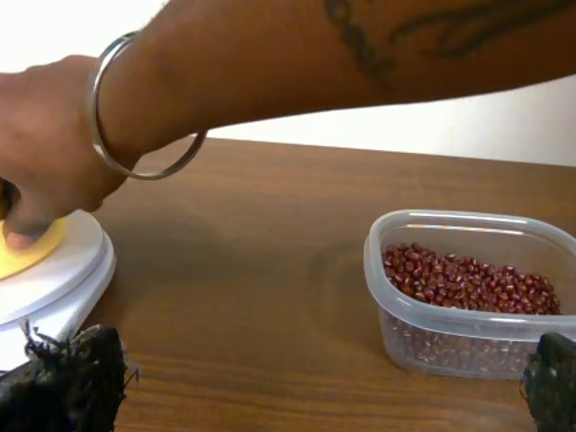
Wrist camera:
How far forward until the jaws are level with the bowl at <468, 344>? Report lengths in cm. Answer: 12.8 centimetres
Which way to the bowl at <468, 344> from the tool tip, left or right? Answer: right
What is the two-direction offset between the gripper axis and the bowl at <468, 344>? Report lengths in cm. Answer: 8.3 centimetres to the right, 12.0 centimetres down
